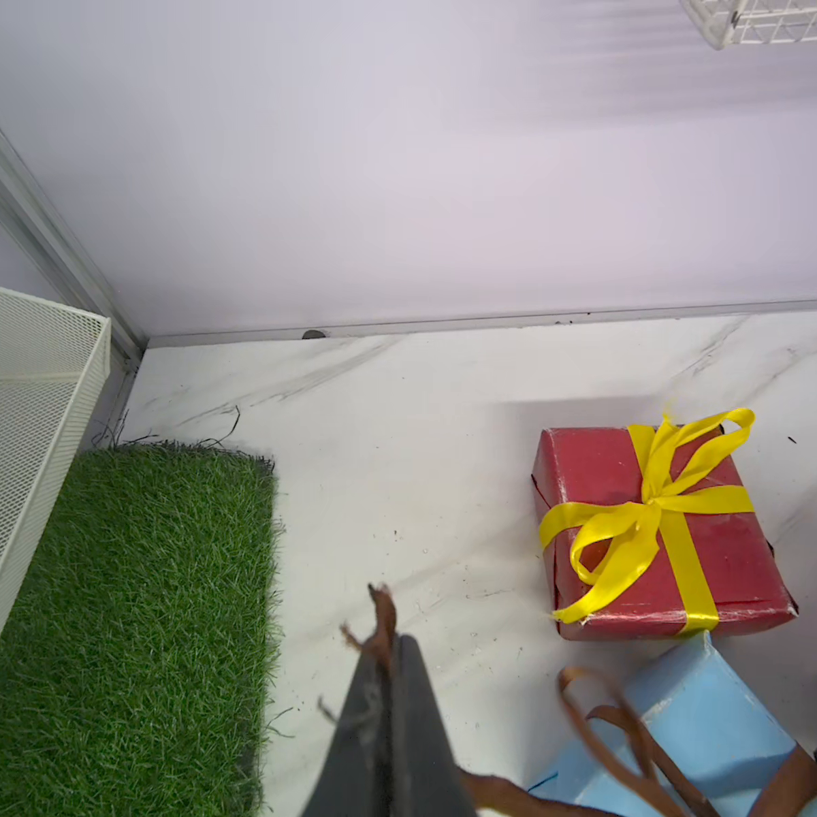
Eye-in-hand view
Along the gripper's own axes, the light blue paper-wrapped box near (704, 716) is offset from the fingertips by 174mm right, 176mm down and 93mm forward.
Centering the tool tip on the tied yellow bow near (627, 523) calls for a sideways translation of 153mm right.
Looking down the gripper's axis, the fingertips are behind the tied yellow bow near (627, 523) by 176mm.
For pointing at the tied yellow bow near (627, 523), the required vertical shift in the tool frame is down.
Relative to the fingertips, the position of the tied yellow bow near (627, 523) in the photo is higher.
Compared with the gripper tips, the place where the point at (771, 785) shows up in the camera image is lower.
